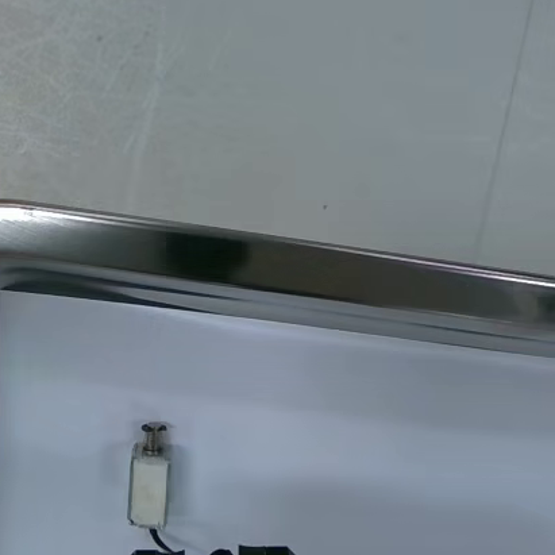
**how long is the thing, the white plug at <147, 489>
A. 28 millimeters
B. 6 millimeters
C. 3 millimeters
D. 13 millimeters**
A

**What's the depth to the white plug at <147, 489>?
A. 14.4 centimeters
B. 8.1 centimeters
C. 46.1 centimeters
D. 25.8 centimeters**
A

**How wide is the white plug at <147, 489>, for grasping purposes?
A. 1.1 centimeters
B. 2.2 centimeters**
A

